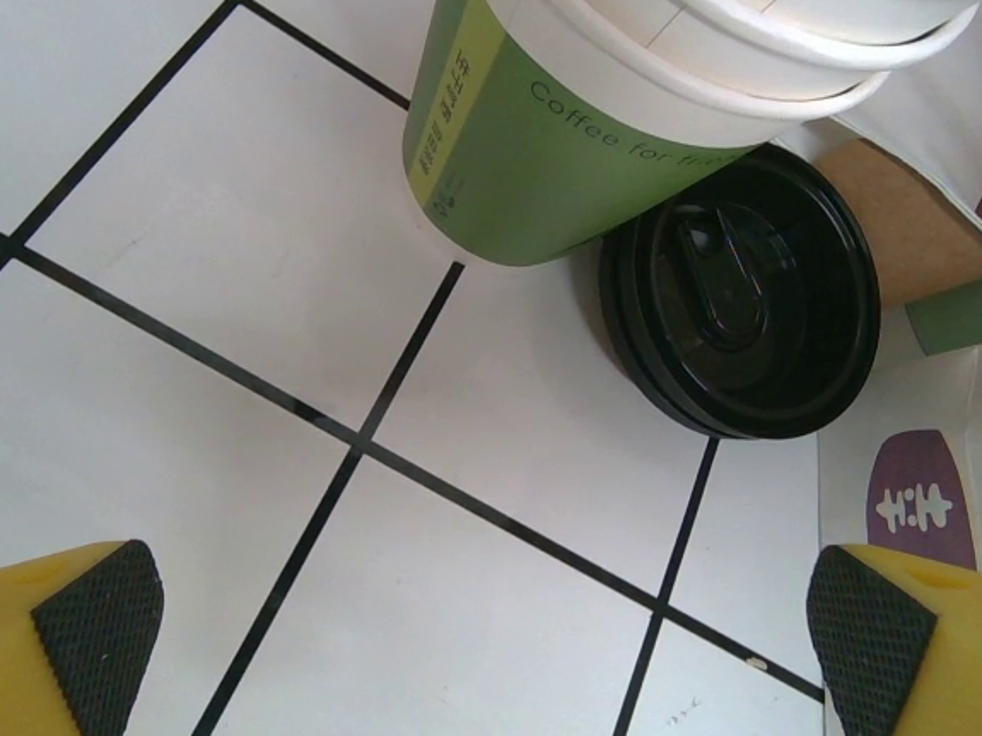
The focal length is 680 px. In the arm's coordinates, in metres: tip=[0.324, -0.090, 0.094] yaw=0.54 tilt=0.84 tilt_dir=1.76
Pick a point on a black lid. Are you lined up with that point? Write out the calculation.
Black lid: at (742, 299)
Where the gripper would land if lowered straight down: (359, 562)
Gap right in the picture: about 0.112 m
Gap up in the picture: about 0.078 m
Picture right, in the arm's axes = (cos(yaw), sin(yaw)) = (cos(0.54), sin(0.54)) = (0.858, 0.514)
Picture up, in the arm's axes = (-sin(yaw), cos(yaw)) = (-0.514, 0.858)
Move = gap right * picture right + gap up * picture up = 0.112 * (0.858, 0.514) + 0.078 * (-0.514, 0.858) = (0.056, 0.124) m
New position = tip + move = (0.324, -0.090) + (0.056, 0.124) = (0.380, 0.034) m
Length of the move = sqrt(0.056^2 + 0.124^2) = 0.136 m
Lined up (within 0.02 m)? 0.136 >= 0.02, so no
